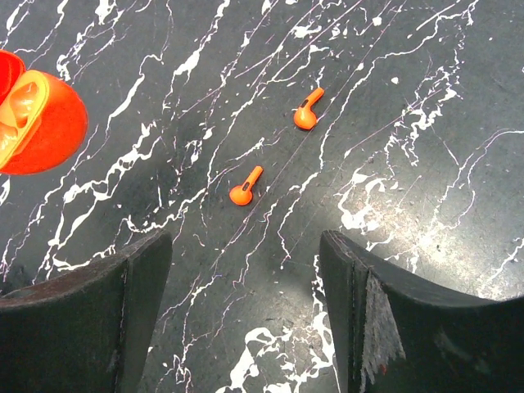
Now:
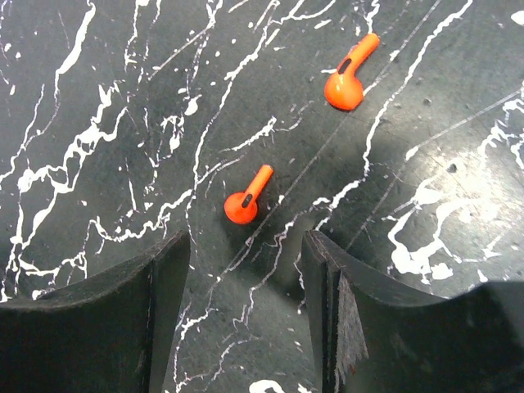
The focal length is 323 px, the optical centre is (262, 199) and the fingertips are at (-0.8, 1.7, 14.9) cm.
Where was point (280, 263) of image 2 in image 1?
[267, 233]
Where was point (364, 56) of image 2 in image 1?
[316, 99]
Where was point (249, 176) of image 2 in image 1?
[246, 175]
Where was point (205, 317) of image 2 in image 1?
[211, 283]
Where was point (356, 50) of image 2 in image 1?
[311, 95]
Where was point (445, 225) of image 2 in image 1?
[371, 195]
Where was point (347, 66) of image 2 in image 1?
[306, 103]
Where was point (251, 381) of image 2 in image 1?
[247, 330]
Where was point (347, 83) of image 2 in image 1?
[307, 114]
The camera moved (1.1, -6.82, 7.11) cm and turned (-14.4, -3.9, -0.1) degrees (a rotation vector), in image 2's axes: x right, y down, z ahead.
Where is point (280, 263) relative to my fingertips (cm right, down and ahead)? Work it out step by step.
Match in image 1: (267, 233)
Lens distortion: small
Without the rotation = (267, 233) rotated by (14.4, 3.9, 0.1) degrees = (289, 151)
Parallax in y = 151 − 263 = -112 px
Pixels from centre = 151 − 199 = -48 px
Depth = (focal length × move down − pixels from centre × move ahead) ÷ parallax = (323 × (-6.82) − (-48) × 7.11) ÷ (-112) = (-2202.86 − (-341.28)) ÷ (-112) = -1861.58 ÷ (-112) = 16.6 cm
Right of the camera = (x − centre x) × depth ÷ focal length = (280 − 262) × 16.6 ÷ 323 = 0.9 cm
Down from the camera = (y − centre y) × depth ÷ focal length = (263 − 199) × 16.6 ÷ 323 = 3.3 cm
From the fingertips = (right, down, depth) − fingertips = (0.9, 3.3, 16.6) − (-0.8, 1.7, 14.9) = (1.7, 1.6, 1.7) cm
Between the fingers? no
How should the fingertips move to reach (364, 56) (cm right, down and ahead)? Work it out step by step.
Match in image 1: (316, 99)
Lens distortion: small
Without the rotation = (316, 99) rotated by (14.4, 3.9, 0.1) degrees = (347, -2)
Parallax in y = -2 − 56 = -58 px
Pixels from centre = -2 − 199 = -201 px
Depth = (focal length × move down − pixels from centre × move ahead) ÷ parallax = (323 × (-6.82) − (-201) × 7.11) ÷ (-58) = (-2202.86 − (-1429.11)) ÷ (-58) = -773.75 ÷ (-58) = 13.3 cm
Right of the camera = (x − centre x) × depth ÷ focal length = (364 − 262) × 13.3 ÷ 323 = 4.2 cm
Down from the camera = (y − centre y) × depth ÷ focal length = (56 − 199) × 13.3 ÷ 323 = -5.9 cm
From the fingertips = (right, down, depth) − fingertips = (4.2, -5.9, 13.3) − (-0.8, 1.7, 14.9) = (5.0, -7.6, -1.6) cm
Between the fingers? no
